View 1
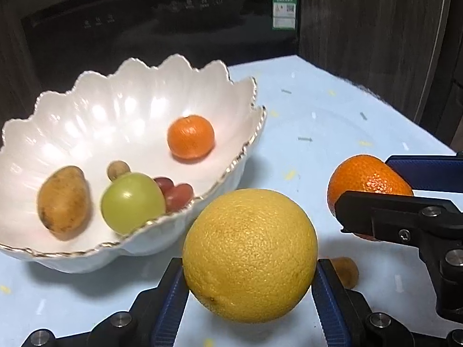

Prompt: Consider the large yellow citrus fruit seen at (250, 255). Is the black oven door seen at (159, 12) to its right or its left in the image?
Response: Left.

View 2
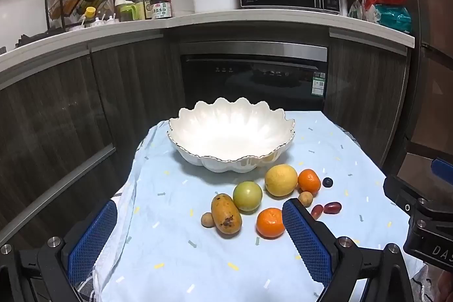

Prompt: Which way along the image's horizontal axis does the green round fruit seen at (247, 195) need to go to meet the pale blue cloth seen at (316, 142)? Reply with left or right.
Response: Right.

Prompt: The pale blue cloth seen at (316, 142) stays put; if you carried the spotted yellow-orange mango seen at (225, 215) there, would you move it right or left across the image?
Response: Right.

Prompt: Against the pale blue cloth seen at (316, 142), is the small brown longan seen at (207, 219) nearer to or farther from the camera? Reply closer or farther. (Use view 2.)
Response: Closer.

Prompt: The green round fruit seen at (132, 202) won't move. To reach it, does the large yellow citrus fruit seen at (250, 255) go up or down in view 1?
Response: Up.

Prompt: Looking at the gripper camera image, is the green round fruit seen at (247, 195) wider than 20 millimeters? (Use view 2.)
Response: Yes.

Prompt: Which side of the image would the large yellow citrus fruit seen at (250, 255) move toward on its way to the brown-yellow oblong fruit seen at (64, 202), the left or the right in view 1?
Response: Left.

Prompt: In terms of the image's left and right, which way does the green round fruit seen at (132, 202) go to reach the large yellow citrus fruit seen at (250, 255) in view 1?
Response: Right.

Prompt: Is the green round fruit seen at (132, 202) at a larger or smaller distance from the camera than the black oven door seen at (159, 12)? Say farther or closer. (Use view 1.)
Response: Closer.

